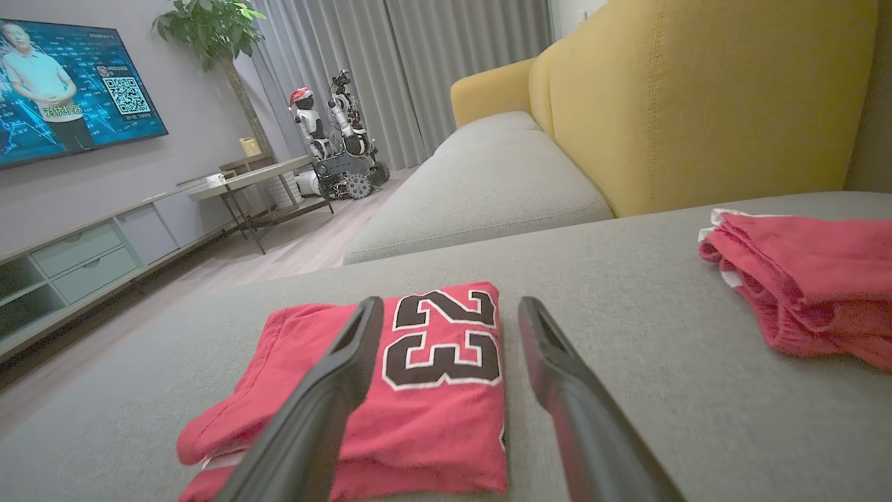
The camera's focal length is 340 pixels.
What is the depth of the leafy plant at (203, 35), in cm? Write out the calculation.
Actual span ≈ 75.4 cm
Edges: (160, 35), (263, 35)
Apparent span = 263 - 160 = 103 px
Distance = focal length * actual span / apparent span = 340 * 75.4 / 103 = 248.9 cm
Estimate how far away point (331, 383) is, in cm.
8.0
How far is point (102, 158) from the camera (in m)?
1.982
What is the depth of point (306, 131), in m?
3.380
